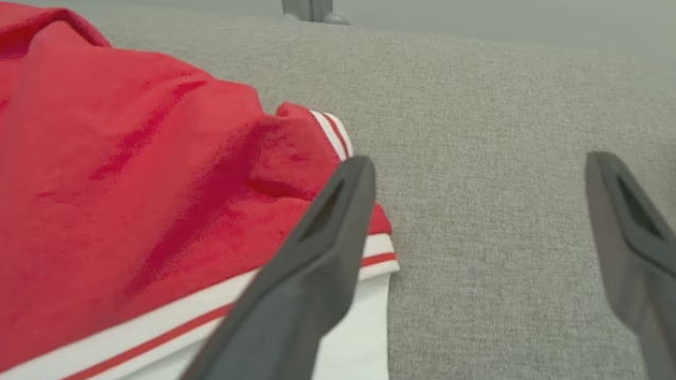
What's the depth to the spot at 389,151 (inches)? Number only.
12
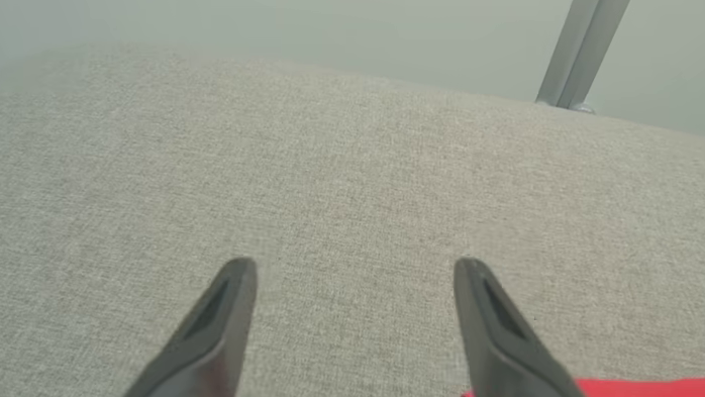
What's the depth to the spot at 573,351 (inches)? Number only.
8
